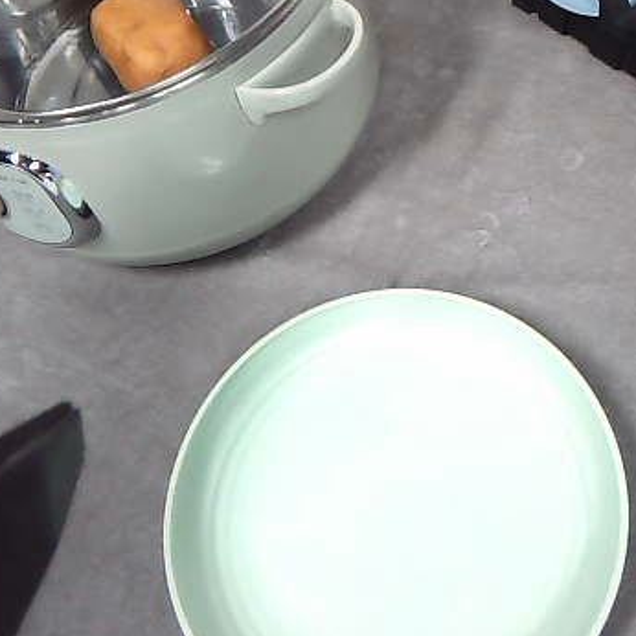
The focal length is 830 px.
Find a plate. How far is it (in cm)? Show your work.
Pixel: (397, 497)
Edge pixels: (171, 480), (624, 480)
Apparent span = 624 - 171 = 453 px
Real span: about 19.8 cm
Distance = focal length * real span / apparent span = 830 * 19.8 / 453 = 36.3 cm
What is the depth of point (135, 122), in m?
0.374
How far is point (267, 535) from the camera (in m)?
0.374
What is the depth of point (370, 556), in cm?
36.2
